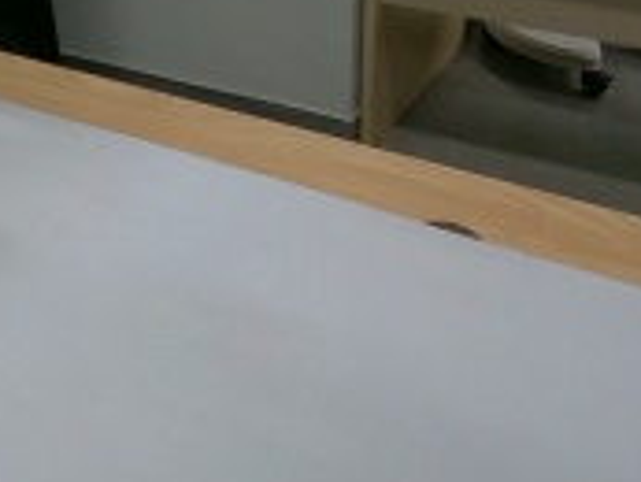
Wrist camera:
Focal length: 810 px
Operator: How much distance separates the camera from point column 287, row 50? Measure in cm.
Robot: approximately 168.1 cm
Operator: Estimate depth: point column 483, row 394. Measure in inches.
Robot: approximately 14.1 in
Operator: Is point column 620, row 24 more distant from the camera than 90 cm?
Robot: yes
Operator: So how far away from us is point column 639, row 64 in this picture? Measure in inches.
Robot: approximately 82.9 in
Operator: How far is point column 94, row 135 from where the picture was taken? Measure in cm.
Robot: approximately 55.1 cm
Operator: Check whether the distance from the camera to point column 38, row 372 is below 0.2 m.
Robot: no
